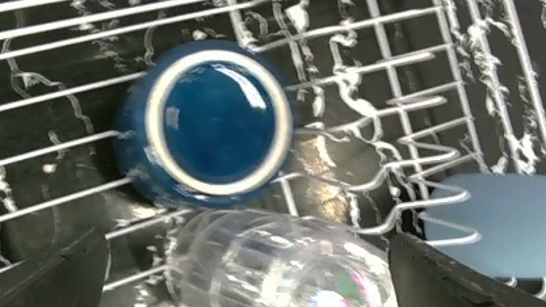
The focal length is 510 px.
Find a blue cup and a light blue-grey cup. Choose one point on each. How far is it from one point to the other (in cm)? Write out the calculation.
Blue cup: pixel (206, 120), depth ≈ 24.8 cm
Light blue-grey cup: pixel (541, 225), depth ≈ 30.2 cm
Offset across the image ≈ 20.1 cm
Depth offset = 30.2 − 24.8 = 5.4 cm
Straight-line distance = √(offset across the image² + depth offset²) = √(20.1² + 5.4²) = 20.8 cm
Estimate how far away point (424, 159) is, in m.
0.409
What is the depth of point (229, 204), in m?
0.252
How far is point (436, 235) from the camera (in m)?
0.376
